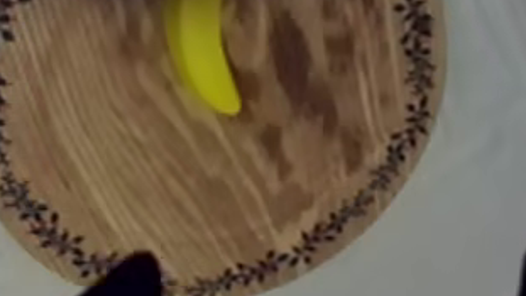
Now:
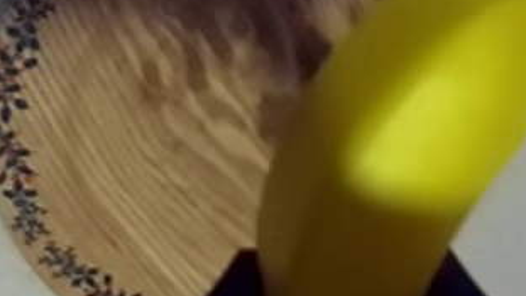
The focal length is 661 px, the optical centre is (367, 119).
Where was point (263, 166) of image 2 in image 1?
[217, 134]
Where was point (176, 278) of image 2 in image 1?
[118, 227]
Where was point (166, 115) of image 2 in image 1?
[139, 71]
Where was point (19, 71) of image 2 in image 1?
[12, 4]
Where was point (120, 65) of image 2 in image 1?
[107, 15]
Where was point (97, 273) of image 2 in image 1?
[45, 209]
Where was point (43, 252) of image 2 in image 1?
out of view
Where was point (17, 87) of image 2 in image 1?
[7, 18]
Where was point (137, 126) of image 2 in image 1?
[111, 75]
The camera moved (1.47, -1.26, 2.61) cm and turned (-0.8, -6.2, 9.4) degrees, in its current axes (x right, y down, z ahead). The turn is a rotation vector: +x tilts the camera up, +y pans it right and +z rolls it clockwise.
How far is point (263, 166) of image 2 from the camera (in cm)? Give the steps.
In image 1: (217, 134)
Lens distortion: small
With the camera's turn undone = (217, 134) rotated by (0.8, 6.2, -9.4) degrees = (294, 143)
Shift in x = 294 - 263 = 31 px
Pixels from centre = 294 - 367 = -73 px
Depth = (focal length * move right - pixels from centre * move ahead) / shift = (661 * 1.47 - (-73) * 2.61) / 31 = (971.67 - (-190.53)) / 31 = 1162.2 / 31 = 37.5 cm
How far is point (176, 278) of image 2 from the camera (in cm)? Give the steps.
In image 1: (118, 227)
Lens distortion: too large to triangulate
Depth ~ 37.3 cm
